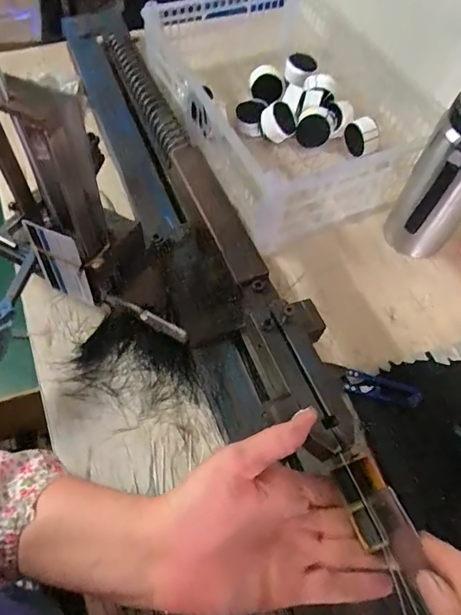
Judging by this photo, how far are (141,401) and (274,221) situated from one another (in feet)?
0.866

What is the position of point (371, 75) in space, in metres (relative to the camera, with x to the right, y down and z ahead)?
(0.208, -0.341, 0.660)

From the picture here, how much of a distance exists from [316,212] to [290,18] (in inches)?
14.86

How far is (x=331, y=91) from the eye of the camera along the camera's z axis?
2.147 feet

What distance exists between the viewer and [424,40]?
1.988ft

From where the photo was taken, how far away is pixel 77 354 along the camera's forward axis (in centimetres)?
48.1

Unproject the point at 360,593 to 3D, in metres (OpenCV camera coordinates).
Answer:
(0.076, 0.167, 0.250)

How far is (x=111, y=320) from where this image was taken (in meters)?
0.500

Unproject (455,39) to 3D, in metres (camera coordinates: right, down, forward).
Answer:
(0.299, -0.356, 0.601)

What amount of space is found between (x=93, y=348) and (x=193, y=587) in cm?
30.7

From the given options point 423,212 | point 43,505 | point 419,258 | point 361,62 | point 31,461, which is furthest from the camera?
point 361,62

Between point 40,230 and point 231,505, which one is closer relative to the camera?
point 231,505

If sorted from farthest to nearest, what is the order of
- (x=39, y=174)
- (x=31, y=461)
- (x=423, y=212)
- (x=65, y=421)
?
(x=423, y=212) > (x=65, y=421) > (x=39, y=174) > (x=31, y=461)

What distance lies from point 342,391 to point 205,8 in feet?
1.905

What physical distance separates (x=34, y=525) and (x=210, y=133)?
53.8 cm

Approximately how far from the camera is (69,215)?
1.245 feet

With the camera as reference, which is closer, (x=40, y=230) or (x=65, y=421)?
(x=40, y=230)

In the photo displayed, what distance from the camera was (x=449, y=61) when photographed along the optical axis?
0.618 m

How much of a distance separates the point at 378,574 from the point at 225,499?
0.109 m

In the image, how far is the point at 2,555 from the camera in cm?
25.8

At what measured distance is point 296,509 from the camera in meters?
0.260

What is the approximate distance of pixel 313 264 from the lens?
21.61 inches

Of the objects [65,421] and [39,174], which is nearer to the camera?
[39,174]
